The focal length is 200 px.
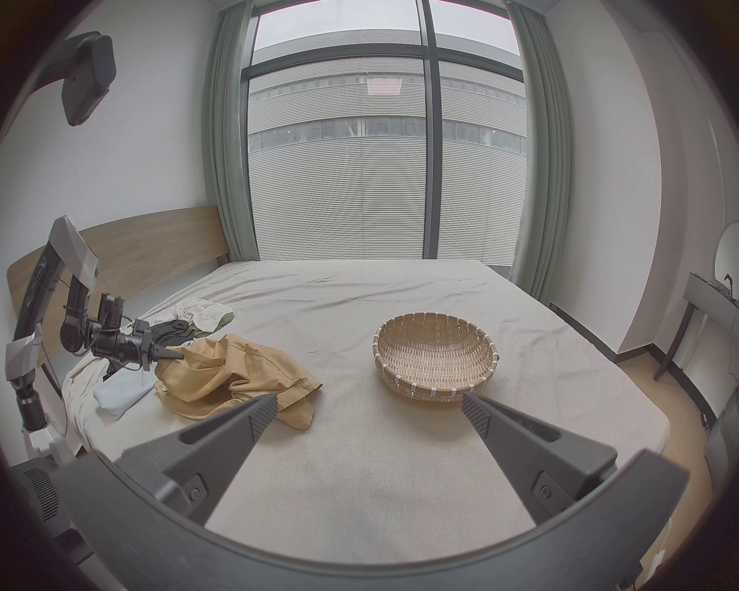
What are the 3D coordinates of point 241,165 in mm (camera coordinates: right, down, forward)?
(-936, -955, 1135)

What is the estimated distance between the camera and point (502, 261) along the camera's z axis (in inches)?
54.32

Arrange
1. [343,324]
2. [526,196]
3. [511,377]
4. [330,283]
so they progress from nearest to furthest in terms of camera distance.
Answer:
[511,377] < [343,324] < [330,283] < [526,196]

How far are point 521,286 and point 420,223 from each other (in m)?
0.934

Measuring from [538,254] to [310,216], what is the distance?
1.758 metres

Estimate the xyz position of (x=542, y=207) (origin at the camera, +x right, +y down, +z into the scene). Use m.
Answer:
(1.237, -0.634, 1.069)

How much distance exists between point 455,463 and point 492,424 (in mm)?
279

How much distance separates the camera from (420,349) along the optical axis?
0.508m

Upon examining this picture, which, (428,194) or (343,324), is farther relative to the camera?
(428,194)

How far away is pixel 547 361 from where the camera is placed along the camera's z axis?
0.411 metres

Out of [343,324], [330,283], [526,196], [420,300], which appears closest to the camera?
[343,324]

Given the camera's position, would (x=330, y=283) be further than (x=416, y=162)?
No

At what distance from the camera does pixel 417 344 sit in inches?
20.40

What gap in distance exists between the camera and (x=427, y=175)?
4.139 feet

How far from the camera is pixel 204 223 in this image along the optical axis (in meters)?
1.138

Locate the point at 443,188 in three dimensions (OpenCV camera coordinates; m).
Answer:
(0.508, -0.737, 1.215)

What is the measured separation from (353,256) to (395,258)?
0.328 meters

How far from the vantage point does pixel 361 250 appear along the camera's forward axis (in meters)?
1.518

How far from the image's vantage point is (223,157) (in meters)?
1.053

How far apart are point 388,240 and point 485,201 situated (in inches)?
30.78

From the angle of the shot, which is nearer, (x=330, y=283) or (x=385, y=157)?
(x=330, y=283)

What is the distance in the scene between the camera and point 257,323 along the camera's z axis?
63.5cm

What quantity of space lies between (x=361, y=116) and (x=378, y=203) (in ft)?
2.183
